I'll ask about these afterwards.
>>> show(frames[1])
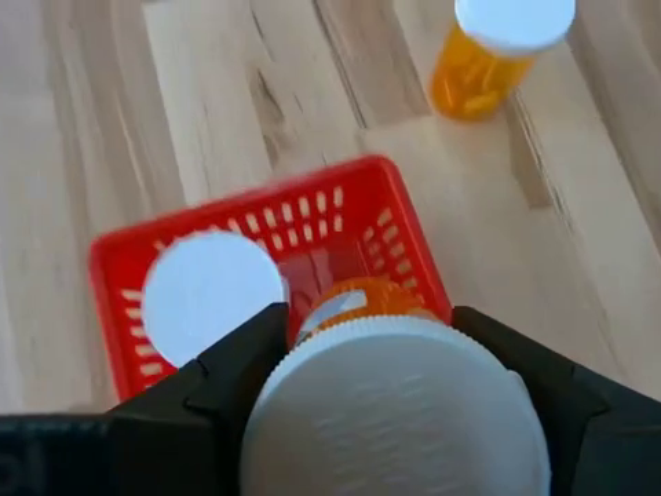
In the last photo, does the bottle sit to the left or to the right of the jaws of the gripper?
right
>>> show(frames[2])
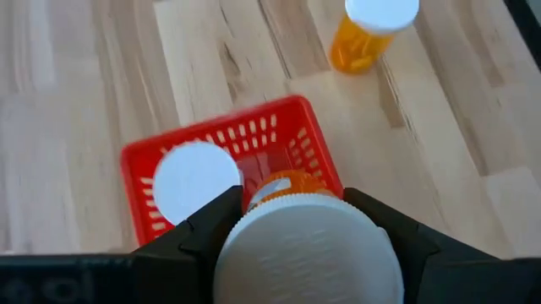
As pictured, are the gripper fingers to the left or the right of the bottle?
left
